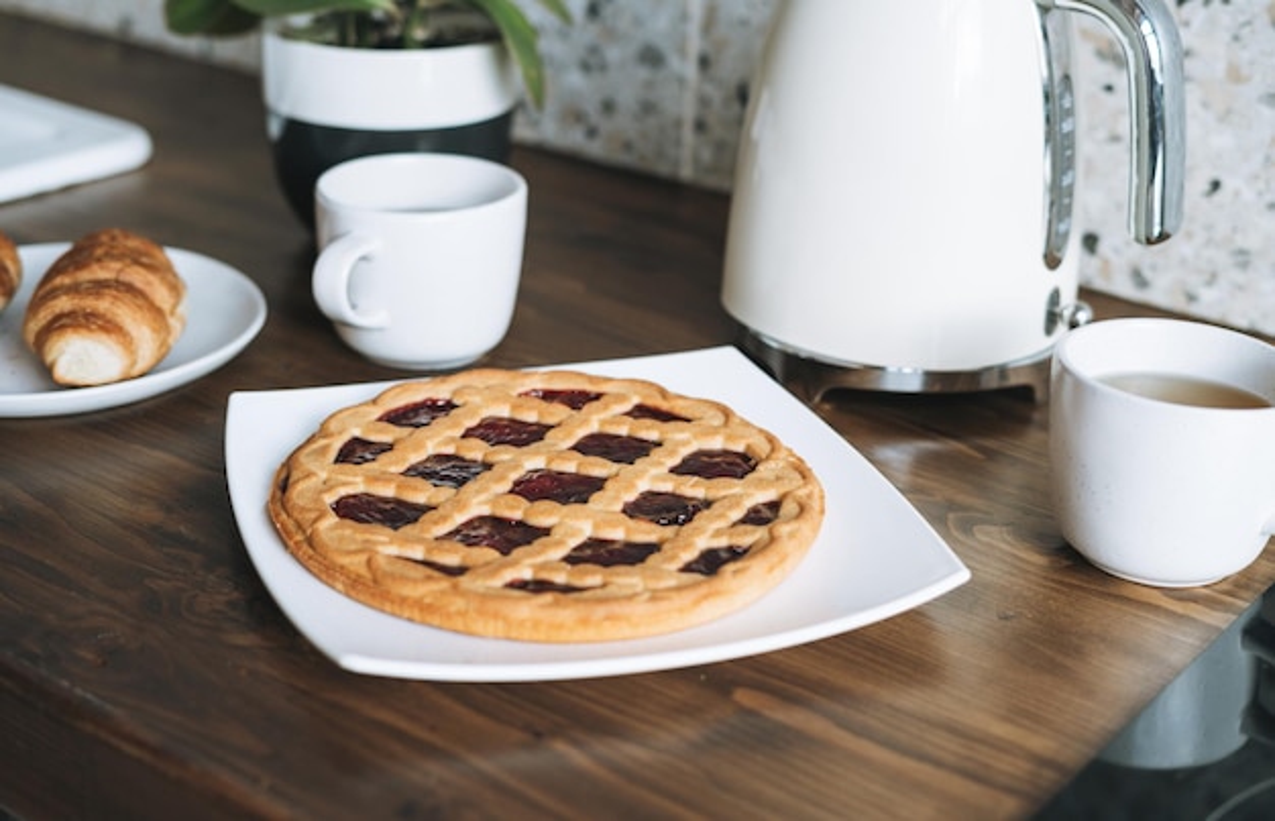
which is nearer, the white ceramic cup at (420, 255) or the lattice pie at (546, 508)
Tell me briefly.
The lattice pie, it seems.
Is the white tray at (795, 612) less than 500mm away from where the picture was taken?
No
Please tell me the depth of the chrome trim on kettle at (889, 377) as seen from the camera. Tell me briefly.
Its depth is about 1104mm.
